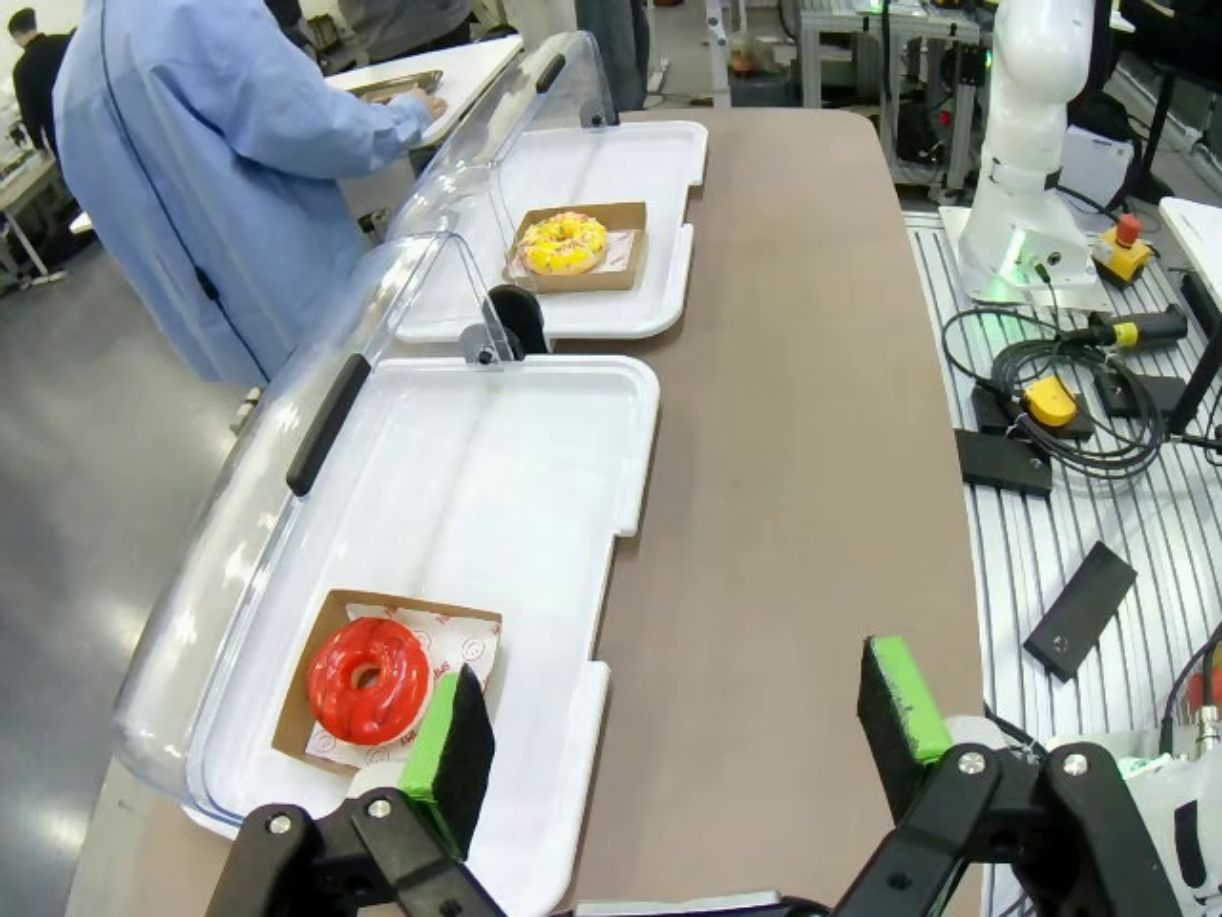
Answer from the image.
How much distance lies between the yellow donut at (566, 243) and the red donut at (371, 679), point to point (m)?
Around 0.493 meters
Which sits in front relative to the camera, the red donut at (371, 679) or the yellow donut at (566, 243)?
The red donut
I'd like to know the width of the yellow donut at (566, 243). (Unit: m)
Around 0.096 meters
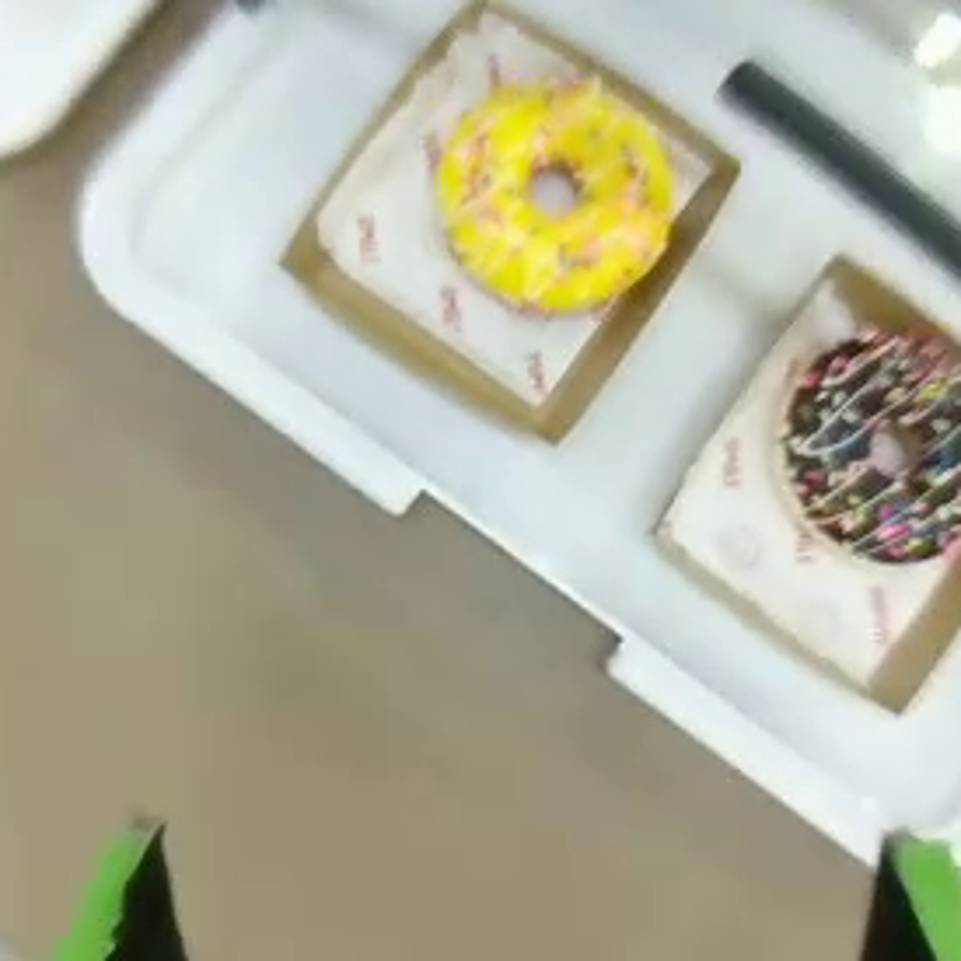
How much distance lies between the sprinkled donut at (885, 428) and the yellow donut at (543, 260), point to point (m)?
Around 0.150 meters
